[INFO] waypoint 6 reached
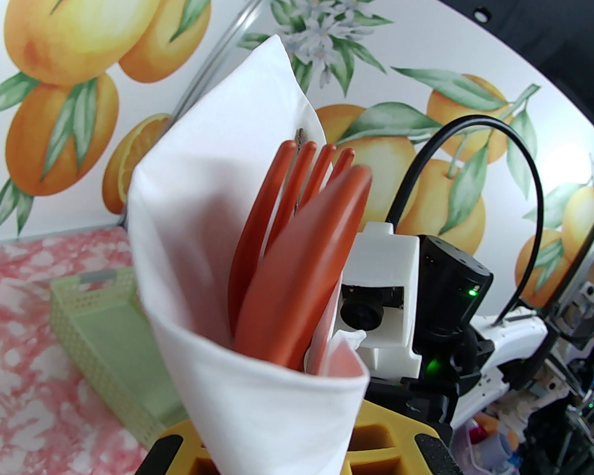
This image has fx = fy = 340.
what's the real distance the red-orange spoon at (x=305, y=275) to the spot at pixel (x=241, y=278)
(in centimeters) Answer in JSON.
{"answer_cm": 1.8}
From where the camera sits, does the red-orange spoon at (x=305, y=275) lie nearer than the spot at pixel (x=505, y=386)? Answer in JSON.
{"answer": true}
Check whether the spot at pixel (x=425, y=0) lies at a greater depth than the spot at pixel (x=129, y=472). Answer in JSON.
{"answer": true}
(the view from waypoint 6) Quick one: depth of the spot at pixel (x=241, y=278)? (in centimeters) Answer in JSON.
{"answer_cm": 6.7}
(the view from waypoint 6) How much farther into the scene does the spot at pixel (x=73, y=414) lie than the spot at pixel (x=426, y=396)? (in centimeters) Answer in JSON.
{"answer_cm": 16.1}
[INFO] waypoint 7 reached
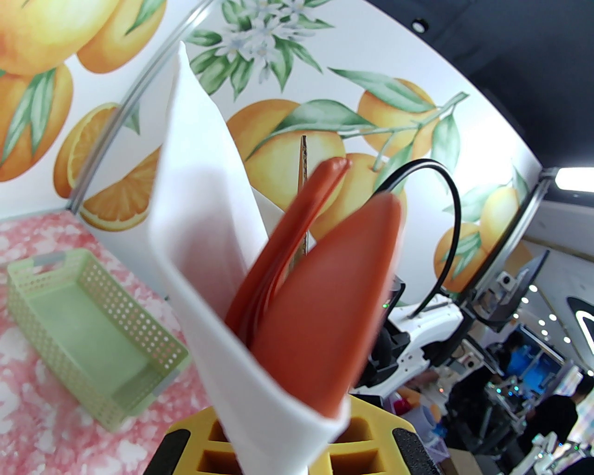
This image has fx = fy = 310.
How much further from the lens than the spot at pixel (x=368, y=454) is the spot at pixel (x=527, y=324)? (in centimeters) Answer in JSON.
{"answer_cm": 358.4}
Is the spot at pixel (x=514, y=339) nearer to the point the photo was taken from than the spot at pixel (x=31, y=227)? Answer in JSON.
{"answer": false}
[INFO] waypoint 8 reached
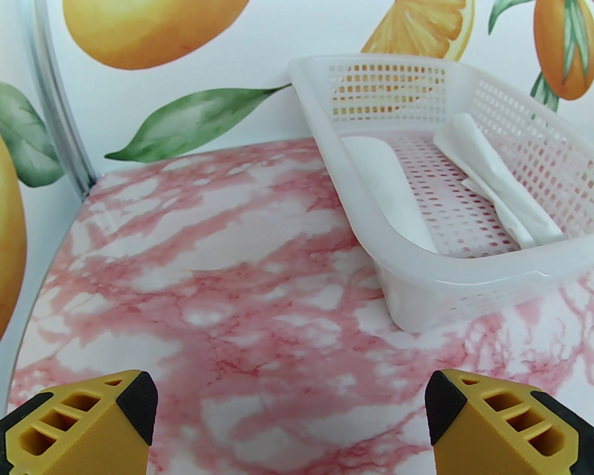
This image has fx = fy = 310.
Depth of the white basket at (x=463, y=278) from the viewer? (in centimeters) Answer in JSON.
{"answer_cm": 8.8}
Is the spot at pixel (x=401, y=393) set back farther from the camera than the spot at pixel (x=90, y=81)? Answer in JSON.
{"answer": false}
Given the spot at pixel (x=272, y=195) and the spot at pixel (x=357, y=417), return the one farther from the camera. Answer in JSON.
{"answer": "spot at pixel (x=272, y=195)"}
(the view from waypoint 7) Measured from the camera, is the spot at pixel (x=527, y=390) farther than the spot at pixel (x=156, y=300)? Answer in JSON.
{"answer": true}
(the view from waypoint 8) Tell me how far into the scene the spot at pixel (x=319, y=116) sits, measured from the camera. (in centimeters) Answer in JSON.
{"answer_cm": 17.9}
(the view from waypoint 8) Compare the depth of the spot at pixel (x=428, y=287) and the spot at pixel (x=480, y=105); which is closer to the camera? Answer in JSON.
{"answer": "spot at pixel (x=428, y=287)"}
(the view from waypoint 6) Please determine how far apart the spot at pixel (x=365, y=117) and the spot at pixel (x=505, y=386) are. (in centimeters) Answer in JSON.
{"answer_cm": 58.4}
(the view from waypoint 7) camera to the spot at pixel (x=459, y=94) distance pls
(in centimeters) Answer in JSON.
{"answer_cm": 64.6}
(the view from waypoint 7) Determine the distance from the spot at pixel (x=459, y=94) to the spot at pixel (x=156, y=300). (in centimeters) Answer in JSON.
{"answer_cm": 91.5}
